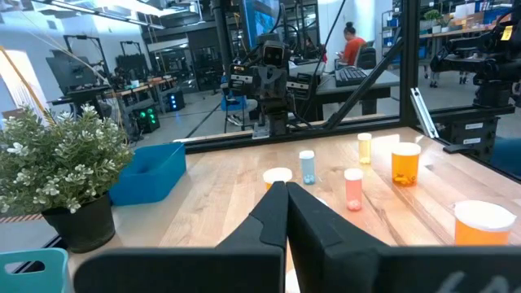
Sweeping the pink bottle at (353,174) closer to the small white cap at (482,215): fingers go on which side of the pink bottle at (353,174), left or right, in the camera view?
left

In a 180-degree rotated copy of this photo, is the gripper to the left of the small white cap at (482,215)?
no

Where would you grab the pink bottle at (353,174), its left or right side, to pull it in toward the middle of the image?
left

